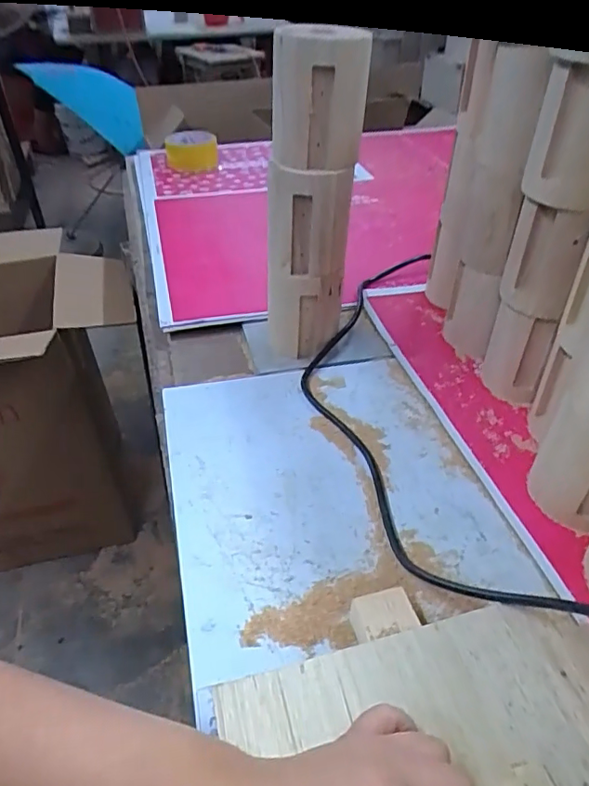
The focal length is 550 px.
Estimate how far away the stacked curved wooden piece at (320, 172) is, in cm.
55.1
